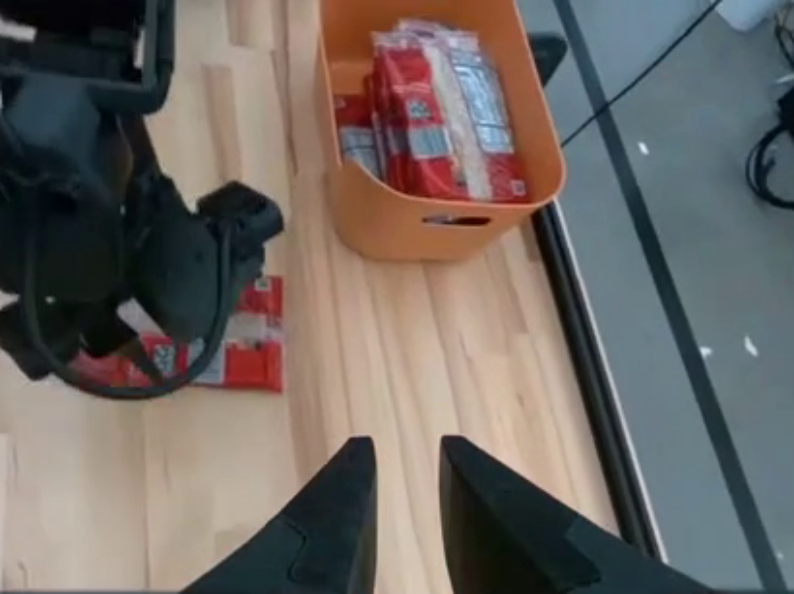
How far are the fingers' ends from the orange basket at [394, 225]?
Answer:
Something like 0.430 m.
